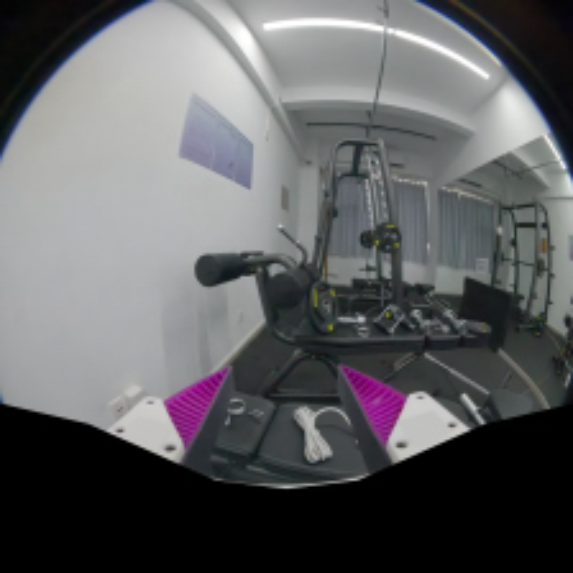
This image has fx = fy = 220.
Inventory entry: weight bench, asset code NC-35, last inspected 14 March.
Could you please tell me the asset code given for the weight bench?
NC-35
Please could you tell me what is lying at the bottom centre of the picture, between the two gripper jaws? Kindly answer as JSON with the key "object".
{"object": "bundled cord"}
Camera-to-purple poster at pixel 223,144 range?
approximately 4.1ft
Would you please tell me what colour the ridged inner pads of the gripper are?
The ridged pads are a bright magenta-purple.
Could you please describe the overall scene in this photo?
The photo shows a wide, fisheye view of a room with white walls and exercise equipment, including a tall dark frame and a weight bench. A poster hangs on the left wall, and there are curtains at the back. The two jaws of a gripper are visible at the bottom, with a bundle of pale cord lying between them.
